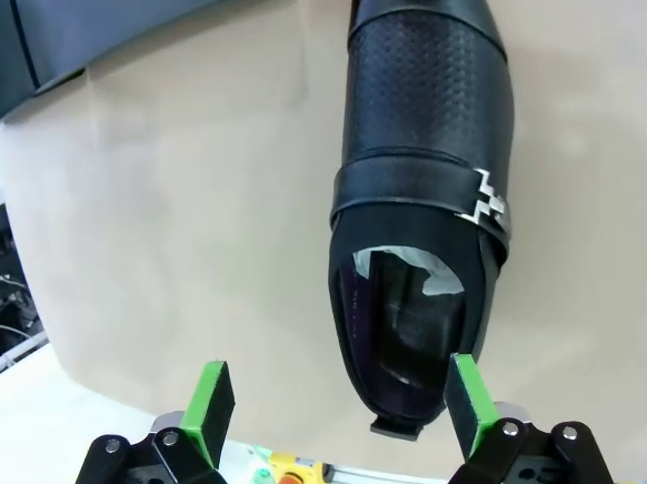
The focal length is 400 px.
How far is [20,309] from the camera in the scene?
2.36 m

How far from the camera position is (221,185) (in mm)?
293

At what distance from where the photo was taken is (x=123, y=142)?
12.58 inches

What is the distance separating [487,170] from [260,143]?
16.2 centimetres

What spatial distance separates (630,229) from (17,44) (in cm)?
48.3

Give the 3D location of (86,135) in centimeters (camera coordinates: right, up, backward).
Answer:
(-23.1, 10.4, -33.7)

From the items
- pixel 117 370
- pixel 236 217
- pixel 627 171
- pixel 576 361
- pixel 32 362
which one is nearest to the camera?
pixel 627 171

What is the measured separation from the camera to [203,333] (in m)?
0.35

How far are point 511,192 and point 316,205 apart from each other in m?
0.13

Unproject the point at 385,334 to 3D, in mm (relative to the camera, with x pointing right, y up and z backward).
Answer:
(31, -47, -201)

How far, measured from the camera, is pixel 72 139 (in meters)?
0.35

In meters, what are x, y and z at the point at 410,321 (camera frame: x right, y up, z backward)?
(0.044, -0.040, -0.196)

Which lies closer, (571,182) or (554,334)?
(571,182)

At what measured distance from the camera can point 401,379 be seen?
0.20 m

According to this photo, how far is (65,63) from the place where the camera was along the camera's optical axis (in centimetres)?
24.0

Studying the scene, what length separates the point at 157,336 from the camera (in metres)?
0.38

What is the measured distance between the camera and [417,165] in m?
0.16

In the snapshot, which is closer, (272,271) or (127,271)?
(272,271)

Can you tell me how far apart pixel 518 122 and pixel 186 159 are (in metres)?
0.24

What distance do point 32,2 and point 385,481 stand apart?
703mm

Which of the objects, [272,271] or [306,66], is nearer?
[306,66]

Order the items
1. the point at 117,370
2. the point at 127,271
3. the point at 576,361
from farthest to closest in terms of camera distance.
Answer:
the point at 117,370, the point at 127,271, the point at 576,361

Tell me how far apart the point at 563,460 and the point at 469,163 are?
119mm
